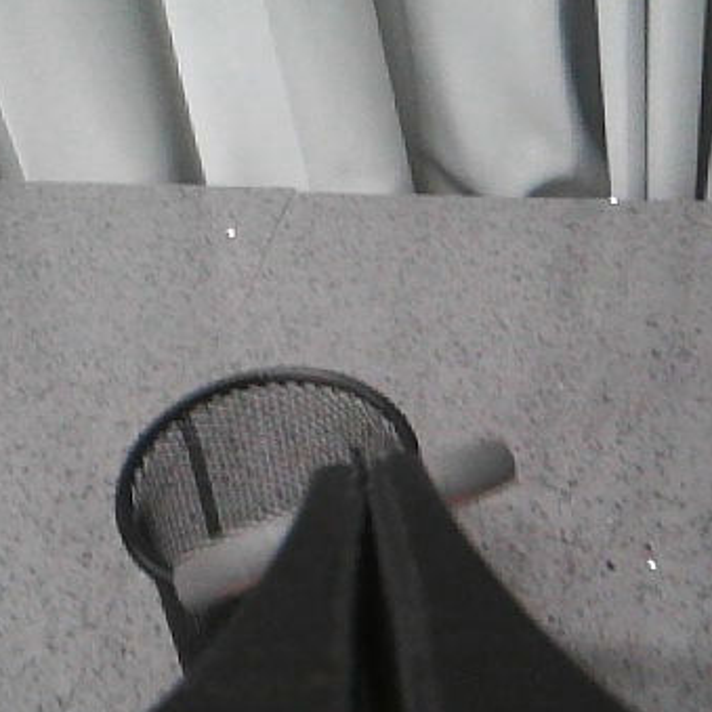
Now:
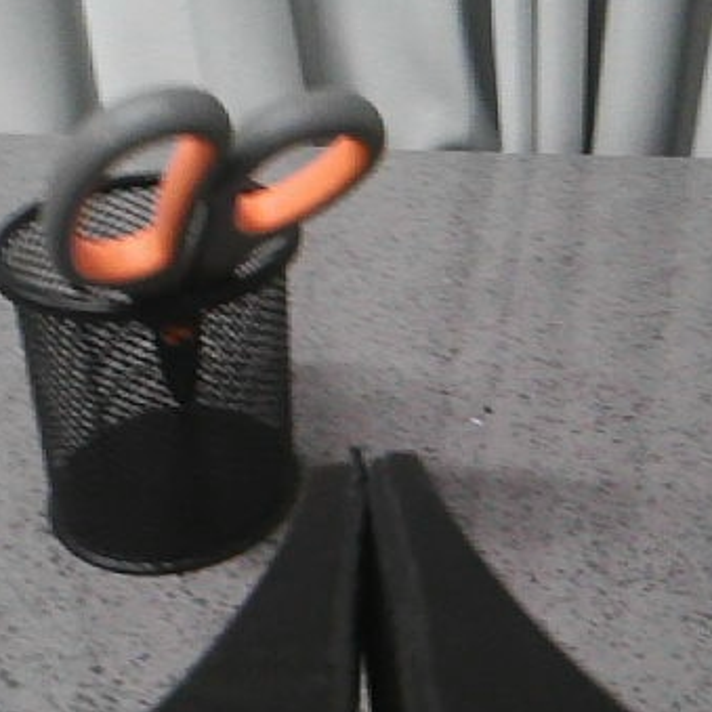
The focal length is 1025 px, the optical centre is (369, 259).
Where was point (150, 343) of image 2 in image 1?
hidden
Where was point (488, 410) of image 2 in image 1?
[609, 564]
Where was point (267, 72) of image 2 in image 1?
[364, 119]
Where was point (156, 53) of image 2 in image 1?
[251, 104]
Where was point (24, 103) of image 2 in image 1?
[123, 154]
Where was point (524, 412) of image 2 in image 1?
[647, 568]
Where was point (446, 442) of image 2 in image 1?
[568, 607]
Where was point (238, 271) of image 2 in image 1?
hidden
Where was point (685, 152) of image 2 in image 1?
out of view
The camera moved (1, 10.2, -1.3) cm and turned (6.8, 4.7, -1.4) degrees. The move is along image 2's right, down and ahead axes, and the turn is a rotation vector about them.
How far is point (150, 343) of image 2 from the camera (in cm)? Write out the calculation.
Match in image 1: hidden, so can't triangulate
Estimated depth ≈ 26.9 cm
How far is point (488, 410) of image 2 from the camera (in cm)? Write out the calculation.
Match in image 1: (609, 564)
Lens distortion: small
With the camera's turn undone = (609, 564) rotated by (-6.8, -4.7, 1.4) degrees = (521, 701)
Shift in y = 701 - 410 = 291 px
Pixels from centre = 701 - 259 = 442 px
Depth = (focal length × move down - pixels from centre × move ahead) / shift = (1025 × 10.2 - 442 × (-1.3)) / 291 = (10455 - (-574.6)) / 291 = 11029.6 / 291 = 37.9 cm
